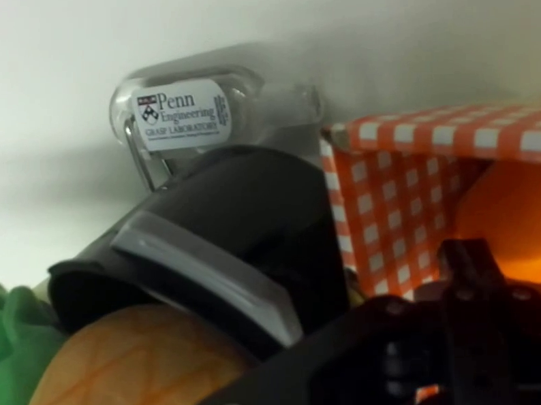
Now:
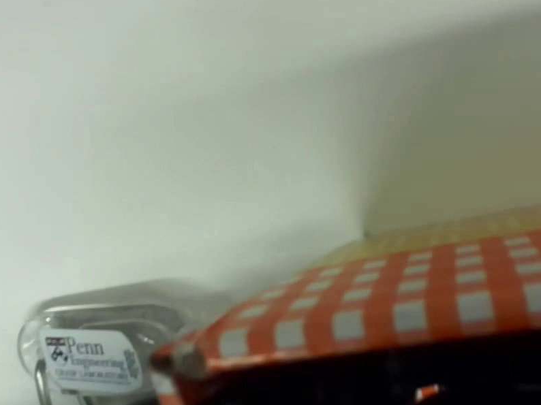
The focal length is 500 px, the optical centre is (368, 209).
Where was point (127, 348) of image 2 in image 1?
[218, 95]
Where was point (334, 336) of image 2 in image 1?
moved
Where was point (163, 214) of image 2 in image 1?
out of view
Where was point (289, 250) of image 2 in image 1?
[378, 17]
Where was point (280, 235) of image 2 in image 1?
[371, 1]
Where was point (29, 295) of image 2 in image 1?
[115, 57]
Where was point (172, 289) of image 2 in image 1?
[256, 56]
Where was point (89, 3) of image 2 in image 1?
out of view
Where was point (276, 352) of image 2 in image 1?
moved
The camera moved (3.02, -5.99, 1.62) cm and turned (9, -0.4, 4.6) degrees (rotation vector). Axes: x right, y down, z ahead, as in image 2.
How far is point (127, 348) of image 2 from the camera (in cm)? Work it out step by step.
Same point in image 1: (218, 95)
Lens distortion: small
Without the rotation = (218, 95) rotated by (-9, 0.4, -4.6) degrees = (220, 187)
Disparity in y = 187 - 348 = -161 px
Pixels from centre = 187 - 209 = -22 px
Depth = (focal length * move down - pixels from centre * move ahead) / disparity = (500 * (-5.99) - (-22) * 1.62) / (-161) = (-2995 - (-35.64)) / (-161) = -2959.36 / (-161) = 18.4 cm
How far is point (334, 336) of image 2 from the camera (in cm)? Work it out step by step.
Same point in image 1: it moved, so can't triangulate
Depth: about 8.4 cm
